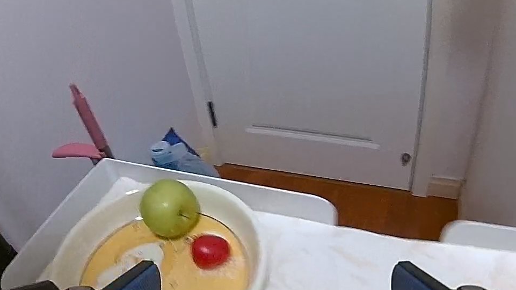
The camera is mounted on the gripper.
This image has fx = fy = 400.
The red fruit located at (209,249) vs the green apple: smaller in real life is the red fruit.
For horizontal centring in the image, the green apple has to move to the right.
the location of the red fruit located at (209,249) relative to the green apple located at (167,206), in camera left/right, up/down, forward/back: 4.2 cm to the right, 3.7 cm down and 1.6 cm back
